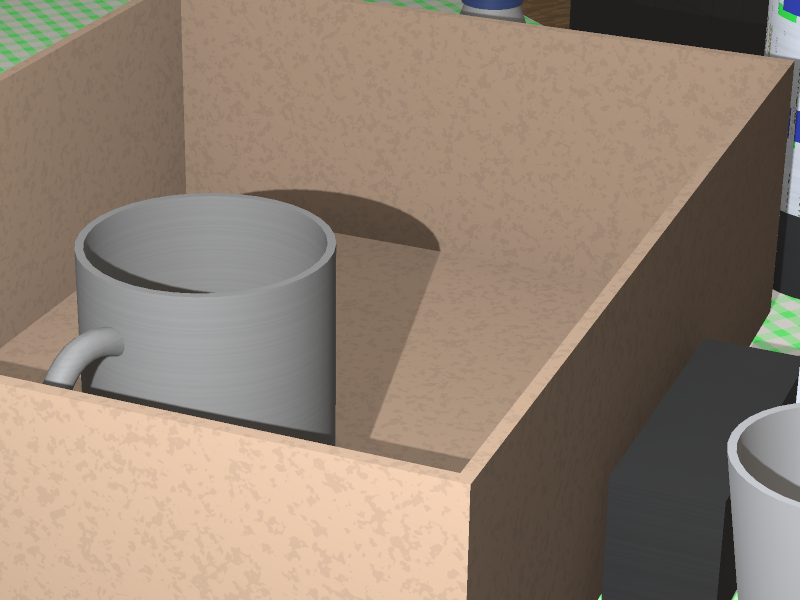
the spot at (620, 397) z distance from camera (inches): 29.4
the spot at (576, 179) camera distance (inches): 39.2
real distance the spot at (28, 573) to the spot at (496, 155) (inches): 15.6
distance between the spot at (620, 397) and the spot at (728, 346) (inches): 4.0
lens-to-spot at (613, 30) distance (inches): 68.0
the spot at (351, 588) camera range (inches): 24.9
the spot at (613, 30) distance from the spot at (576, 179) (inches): 29.7
